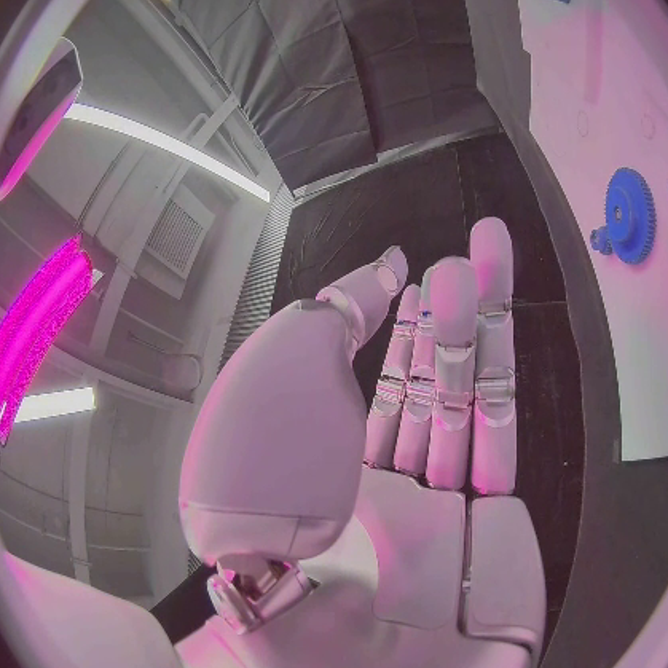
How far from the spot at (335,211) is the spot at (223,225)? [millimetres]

1297 mm

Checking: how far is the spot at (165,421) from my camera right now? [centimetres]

133.6 cm

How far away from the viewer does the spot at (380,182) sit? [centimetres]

99.5 cm

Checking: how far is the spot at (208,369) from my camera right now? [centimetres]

143.3 cm

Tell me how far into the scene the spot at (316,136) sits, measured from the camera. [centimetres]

100.0 cm

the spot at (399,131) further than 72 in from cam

no

